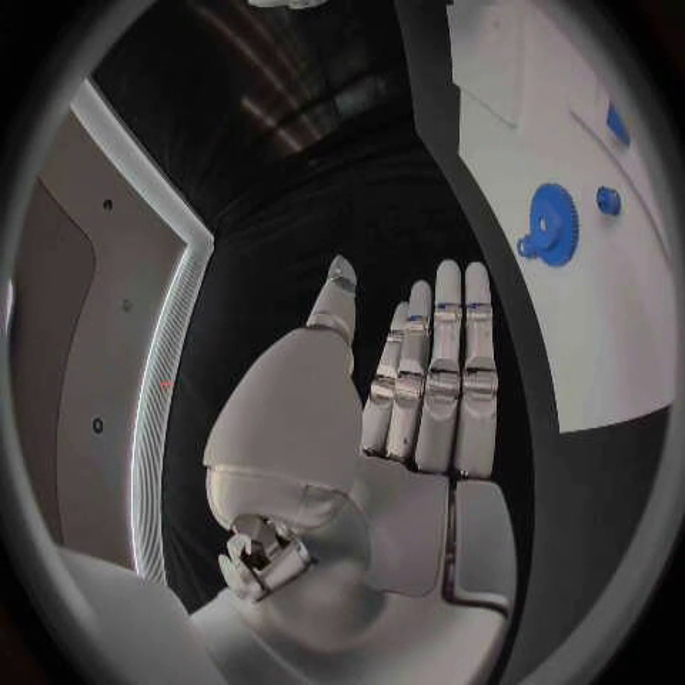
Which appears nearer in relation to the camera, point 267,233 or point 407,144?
point 407,144

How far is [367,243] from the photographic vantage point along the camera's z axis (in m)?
0.810

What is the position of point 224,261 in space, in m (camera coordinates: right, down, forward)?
(-0.942, -0.511, 1.293)

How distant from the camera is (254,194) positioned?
1167 millimetres

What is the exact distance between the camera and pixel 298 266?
0.938m

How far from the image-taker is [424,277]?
67.0 cm

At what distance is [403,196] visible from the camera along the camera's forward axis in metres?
0.801

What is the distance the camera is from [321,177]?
42.14 inches

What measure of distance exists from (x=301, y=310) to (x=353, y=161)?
31.21 inches

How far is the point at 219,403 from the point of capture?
94.2 cm

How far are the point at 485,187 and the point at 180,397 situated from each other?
1.802m

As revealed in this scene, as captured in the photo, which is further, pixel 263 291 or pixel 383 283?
pixel 263 291

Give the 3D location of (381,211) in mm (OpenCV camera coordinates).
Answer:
(170, -496, 825)

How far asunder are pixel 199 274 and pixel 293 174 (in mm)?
1068

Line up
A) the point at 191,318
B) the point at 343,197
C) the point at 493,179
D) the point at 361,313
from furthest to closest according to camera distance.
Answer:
1. the point at 191,318
2. the point at 343,197
3. the point at 361,313
4. the point at 493,179

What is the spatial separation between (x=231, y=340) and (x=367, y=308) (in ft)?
2.625

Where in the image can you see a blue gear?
(547,220)

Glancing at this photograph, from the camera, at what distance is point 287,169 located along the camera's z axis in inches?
40.47
